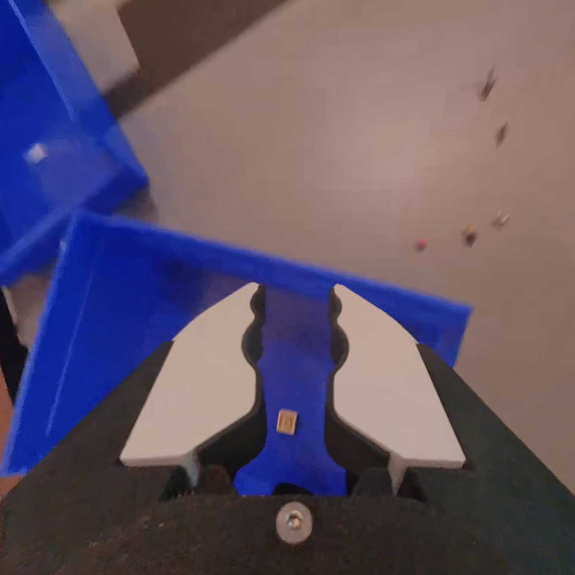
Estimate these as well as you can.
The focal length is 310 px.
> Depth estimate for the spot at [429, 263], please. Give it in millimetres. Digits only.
267
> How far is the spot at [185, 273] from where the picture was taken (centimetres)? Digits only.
32.7
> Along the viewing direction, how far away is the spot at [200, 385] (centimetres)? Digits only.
7.7
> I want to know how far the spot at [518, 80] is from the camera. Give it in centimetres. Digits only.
26.9
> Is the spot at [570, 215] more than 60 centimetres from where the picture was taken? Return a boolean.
false
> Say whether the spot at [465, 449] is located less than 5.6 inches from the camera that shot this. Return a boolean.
true
